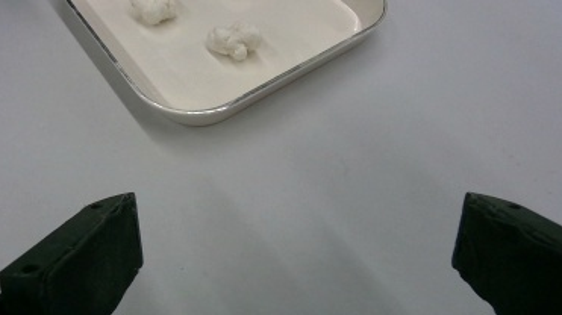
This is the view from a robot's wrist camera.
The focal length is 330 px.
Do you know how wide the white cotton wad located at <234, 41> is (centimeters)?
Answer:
2.5 cm
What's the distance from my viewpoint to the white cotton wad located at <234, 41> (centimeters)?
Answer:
16.6 cm
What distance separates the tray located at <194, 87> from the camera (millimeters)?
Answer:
165 mm
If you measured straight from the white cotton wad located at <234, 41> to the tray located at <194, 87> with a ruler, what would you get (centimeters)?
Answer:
3.1 cm
